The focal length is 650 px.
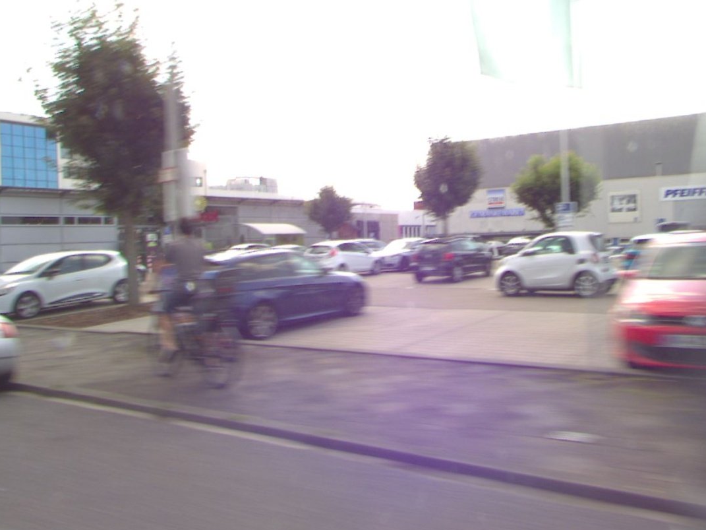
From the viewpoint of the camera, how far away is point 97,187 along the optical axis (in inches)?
622

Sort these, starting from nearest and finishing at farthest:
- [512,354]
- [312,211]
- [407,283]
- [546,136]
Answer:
1. [512,354]
2. [407,283]
3. [312,211]
4. [546,136]

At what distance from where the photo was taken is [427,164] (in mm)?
27431

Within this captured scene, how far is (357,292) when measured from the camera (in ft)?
42.6

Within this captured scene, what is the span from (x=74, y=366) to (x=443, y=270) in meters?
14.3

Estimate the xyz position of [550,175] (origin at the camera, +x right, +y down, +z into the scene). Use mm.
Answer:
(12276, -5343, 39441)

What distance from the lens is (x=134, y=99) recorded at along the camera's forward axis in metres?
14.3

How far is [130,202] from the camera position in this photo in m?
15.5

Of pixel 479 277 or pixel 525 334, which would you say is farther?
pixel 479 277

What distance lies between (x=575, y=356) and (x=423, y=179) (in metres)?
20.4

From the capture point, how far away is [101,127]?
14452 millimetres

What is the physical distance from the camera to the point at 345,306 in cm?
1264

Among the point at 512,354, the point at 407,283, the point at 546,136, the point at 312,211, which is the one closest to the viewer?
the point at 512,354

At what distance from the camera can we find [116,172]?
585 inches

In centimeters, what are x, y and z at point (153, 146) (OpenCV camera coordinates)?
(-458, -265, 1514)

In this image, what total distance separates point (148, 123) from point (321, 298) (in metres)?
6.40

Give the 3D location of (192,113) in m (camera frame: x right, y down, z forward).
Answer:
(-3.78, -3.48, 15.56)

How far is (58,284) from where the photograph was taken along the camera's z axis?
16.3 metres

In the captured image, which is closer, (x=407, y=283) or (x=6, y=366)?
(x=6, y=366)

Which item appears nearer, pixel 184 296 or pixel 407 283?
pixel 184 296

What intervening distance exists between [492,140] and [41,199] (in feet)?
144

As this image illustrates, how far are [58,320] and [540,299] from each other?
1094cm

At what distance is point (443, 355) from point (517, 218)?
2379 inches
